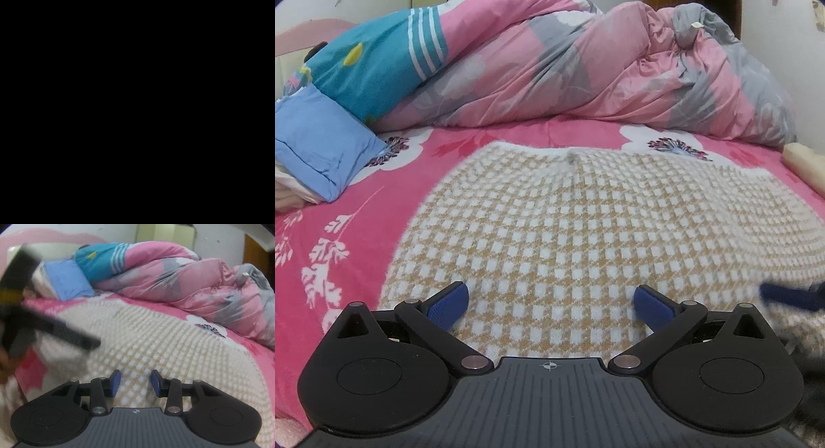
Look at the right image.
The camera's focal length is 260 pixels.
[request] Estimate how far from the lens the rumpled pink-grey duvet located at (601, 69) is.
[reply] 0.486 m
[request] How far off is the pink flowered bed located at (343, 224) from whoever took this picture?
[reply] 0.243 m
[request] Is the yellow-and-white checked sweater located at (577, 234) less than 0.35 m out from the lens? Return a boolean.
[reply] true
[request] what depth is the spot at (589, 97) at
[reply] 0.515 m
